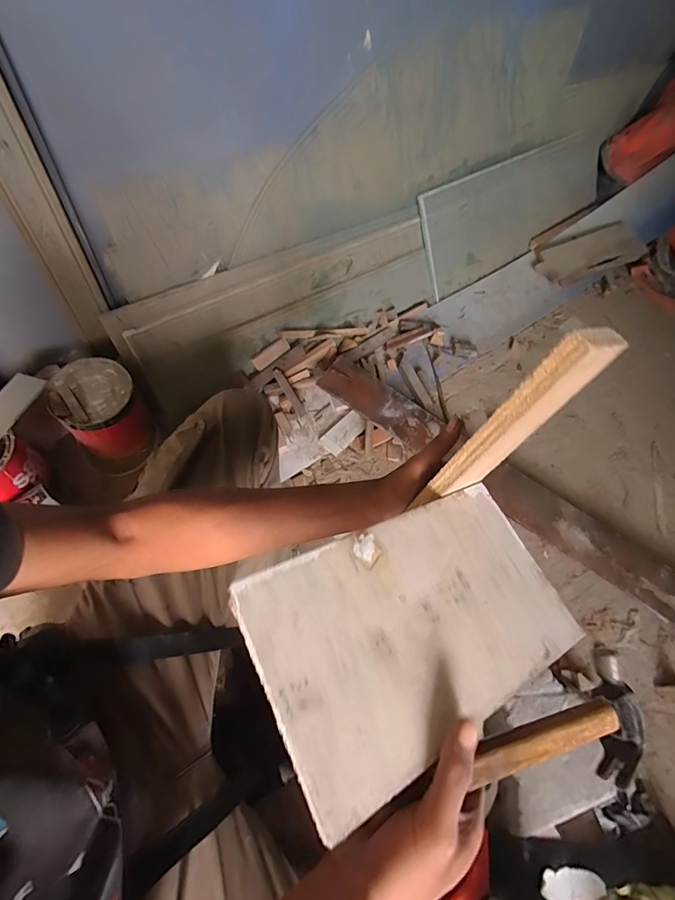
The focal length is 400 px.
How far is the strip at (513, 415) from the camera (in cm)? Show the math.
Opposite edges: (413, 508), (611, 329)
True size ~ 21.6 cm
Size in the image = sqrt((611 - 413)**2 + (508 - 329)**2) = 267 px
Depth = focal length * true size / size in the image = 400 * 21.6 / 267 = 32.4 cm
